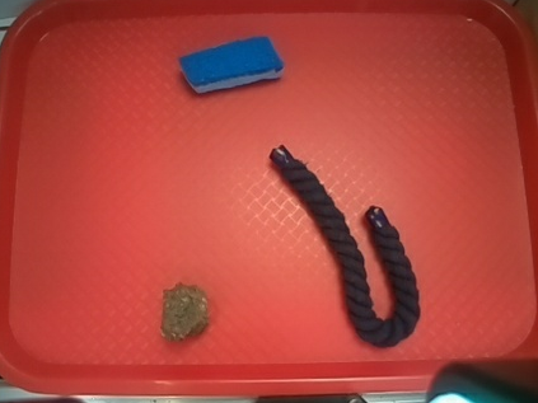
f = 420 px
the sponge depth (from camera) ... 306 millimetres
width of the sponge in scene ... 33 millimetres
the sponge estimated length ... 72 millimetres
